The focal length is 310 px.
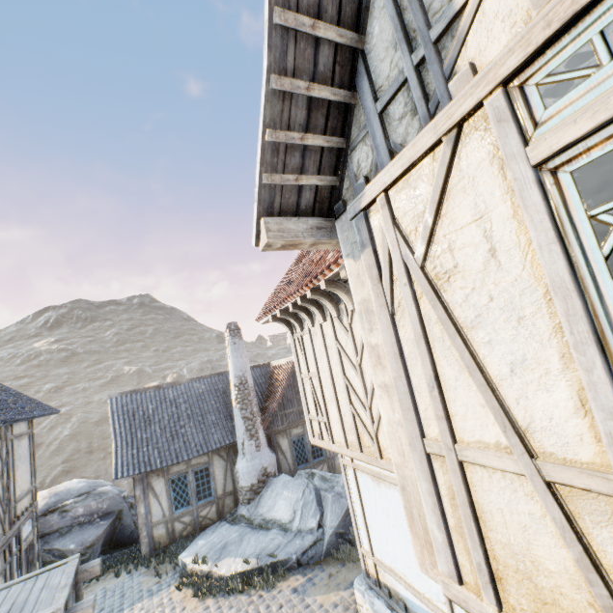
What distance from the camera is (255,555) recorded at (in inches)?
374

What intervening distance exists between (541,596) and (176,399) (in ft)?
48.7

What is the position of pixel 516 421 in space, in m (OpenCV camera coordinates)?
(1.11, 0.61, 1.63)

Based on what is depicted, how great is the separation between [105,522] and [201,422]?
4.87 m

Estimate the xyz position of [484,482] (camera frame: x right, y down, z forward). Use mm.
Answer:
(1060, 1049, 1842)

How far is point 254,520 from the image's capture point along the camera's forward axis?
11.4m

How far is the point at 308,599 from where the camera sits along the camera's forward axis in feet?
25.4

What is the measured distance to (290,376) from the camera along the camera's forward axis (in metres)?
14.5

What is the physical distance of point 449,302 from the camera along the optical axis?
192 centimetres

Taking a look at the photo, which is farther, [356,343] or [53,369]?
[53,369]

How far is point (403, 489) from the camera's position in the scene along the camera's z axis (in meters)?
2.51

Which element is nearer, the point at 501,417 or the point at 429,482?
the point at 501,417

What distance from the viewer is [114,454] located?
38.2 ft

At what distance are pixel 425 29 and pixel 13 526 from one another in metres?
13.2

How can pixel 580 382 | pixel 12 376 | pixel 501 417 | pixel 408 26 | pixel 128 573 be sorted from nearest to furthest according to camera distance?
pixel 580 382, pixel 501 417, pixel 408 26, pixel 128 573, pixel 12 376

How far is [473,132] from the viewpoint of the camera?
65.4 inches

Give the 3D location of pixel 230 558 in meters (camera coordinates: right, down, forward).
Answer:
(-2.39, 7.90, 9.69)

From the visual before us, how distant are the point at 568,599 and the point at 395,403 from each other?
130 cm

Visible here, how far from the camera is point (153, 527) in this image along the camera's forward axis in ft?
37.7

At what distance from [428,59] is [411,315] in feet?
5.61

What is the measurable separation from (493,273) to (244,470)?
13.1 m

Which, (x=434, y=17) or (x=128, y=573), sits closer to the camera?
(x=434, y=17)

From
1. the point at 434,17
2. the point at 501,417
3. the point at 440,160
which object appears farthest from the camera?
the point at 434,17
